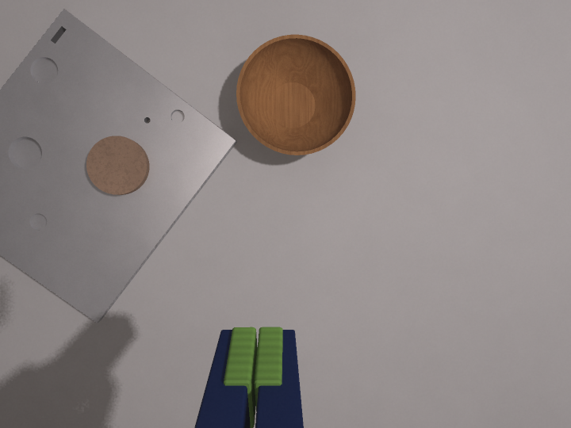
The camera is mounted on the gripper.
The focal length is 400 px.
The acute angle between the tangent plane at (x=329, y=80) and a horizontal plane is 49°.
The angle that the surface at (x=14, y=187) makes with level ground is 0°.
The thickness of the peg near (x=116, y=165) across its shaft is 1.7 inches.
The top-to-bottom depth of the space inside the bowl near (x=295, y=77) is 1.1 inches.
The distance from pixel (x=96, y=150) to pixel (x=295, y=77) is 6.2 inches.
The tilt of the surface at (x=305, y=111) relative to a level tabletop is 0°.
